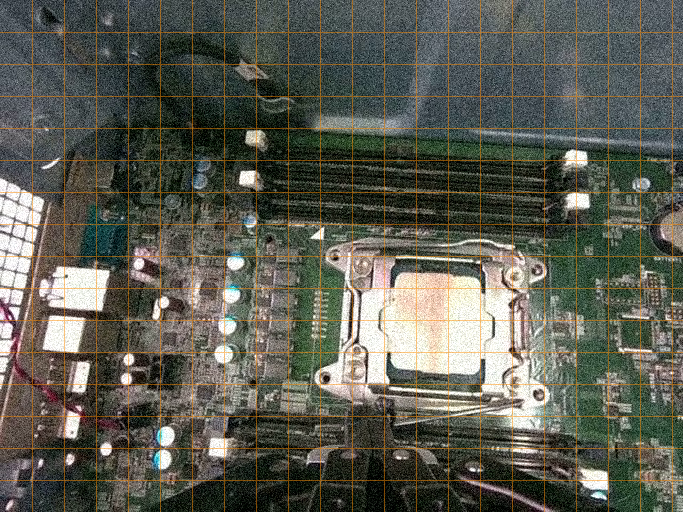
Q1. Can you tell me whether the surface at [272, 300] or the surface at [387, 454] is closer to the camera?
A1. The surface at [387, 454]

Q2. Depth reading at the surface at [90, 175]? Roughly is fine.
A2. 18 centimetres

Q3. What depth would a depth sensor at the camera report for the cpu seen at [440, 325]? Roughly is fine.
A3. 19 centimetres

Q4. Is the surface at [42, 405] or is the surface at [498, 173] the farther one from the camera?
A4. The surface at [498, 173]

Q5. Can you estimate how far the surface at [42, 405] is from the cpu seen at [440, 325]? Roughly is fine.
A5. 17 centimetres

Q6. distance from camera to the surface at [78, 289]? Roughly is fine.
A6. 17 centimetres

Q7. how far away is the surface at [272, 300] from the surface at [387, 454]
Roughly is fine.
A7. 10 centimetres

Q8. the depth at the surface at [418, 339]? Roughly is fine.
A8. 19 centimetres

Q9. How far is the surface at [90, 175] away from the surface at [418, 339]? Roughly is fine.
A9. 16 centimetres

